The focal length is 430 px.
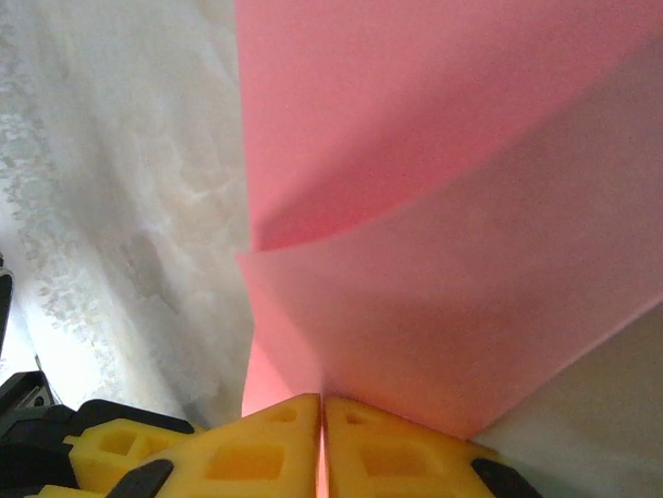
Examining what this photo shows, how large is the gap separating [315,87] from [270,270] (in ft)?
0.134

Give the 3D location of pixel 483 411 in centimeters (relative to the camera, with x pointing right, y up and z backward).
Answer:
(2.3, -2.4, -6.4)

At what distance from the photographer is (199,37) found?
0.088 metres

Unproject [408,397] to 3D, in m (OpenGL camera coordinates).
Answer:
(0.013, -0.026, -0.074)

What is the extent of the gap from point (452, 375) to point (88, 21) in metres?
0.140

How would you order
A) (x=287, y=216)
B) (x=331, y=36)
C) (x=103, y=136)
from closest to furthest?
1. (x=331, y=36)
2. (x=287, y=216)
3. (x=103, y=136)

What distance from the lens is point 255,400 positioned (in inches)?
4.72

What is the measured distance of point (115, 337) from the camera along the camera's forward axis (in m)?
0.222

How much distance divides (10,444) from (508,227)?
15.3cm

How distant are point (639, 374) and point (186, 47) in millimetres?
99

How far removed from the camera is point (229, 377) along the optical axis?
0.130 meters

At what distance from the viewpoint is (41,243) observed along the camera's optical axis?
0.303m

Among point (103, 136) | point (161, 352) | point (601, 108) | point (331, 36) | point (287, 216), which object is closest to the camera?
point (601, 108)

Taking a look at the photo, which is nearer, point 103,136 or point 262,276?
point 262,276

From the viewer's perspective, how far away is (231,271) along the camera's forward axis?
108mm

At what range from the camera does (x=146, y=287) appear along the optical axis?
160 millimetres

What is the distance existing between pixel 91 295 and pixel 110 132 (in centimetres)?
12.8

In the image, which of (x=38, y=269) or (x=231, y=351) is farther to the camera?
(x=38, y=269)

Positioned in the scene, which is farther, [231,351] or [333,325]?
[231,351]

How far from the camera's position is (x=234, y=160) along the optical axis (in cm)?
9.2

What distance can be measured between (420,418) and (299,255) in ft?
0.121

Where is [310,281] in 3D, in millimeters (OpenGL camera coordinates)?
(-4, -6, -83)

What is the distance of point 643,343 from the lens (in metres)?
0.046
